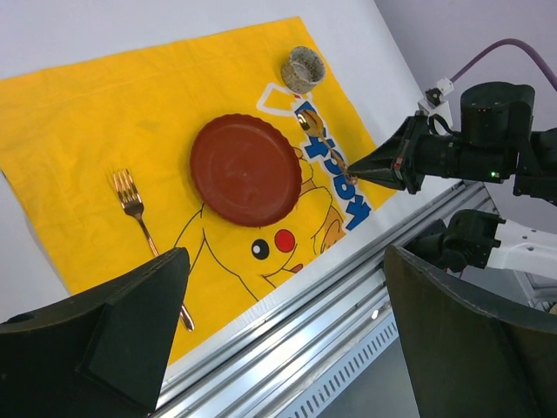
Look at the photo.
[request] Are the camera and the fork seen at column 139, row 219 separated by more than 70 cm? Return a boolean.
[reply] False
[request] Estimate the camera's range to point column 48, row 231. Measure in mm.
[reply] Somewhere near 371 mm.
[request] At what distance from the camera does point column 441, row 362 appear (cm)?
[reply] Roughly 9.3 cm from the viewpoint.
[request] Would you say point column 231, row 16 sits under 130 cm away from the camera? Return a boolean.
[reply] True
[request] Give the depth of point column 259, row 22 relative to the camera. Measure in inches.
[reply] Approximately 23.6 in.
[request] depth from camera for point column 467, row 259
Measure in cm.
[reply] The depth is 52.9 cm.
